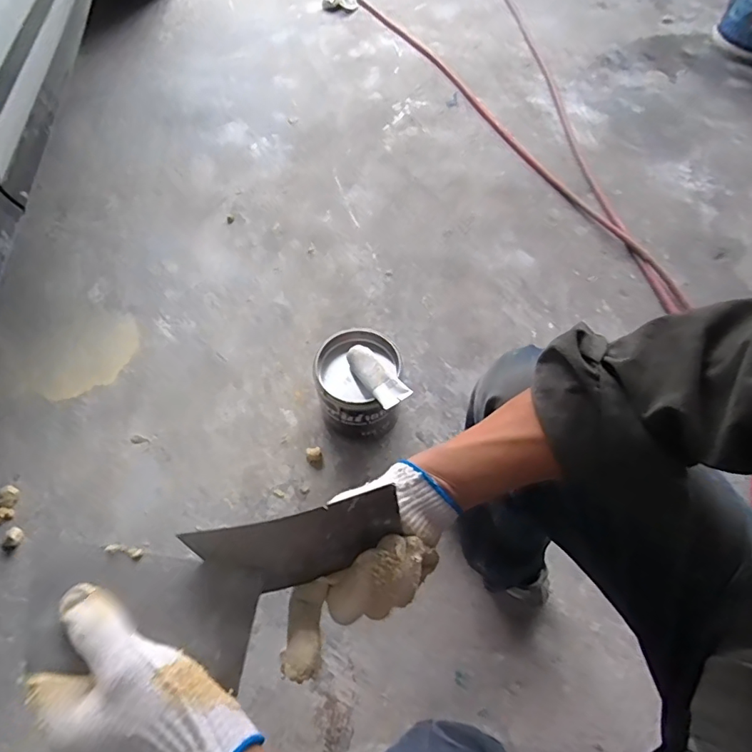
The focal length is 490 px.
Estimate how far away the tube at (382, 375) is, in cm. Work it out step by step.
Edges: (349, 349), (401, 402)
Physical size: about 12.2 cm
Apparent size = sqrt((401 - 349)^2 + (402 - 349)^2) = 74 px
Distance from the camera = focal length * physical size / apparent size = 490 * 12.2 / 74 = 80.8 cm
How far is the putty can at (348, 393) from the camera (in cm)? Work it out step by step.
Edges: (357, 328), (357, 438)
Physical size: about 20.0 cm
Apparent size = 438 - 328 = 110 px
Distance from the camera = focal length * physical size / apparent size = 490 * 20.0 / 110 = 89.1 cm
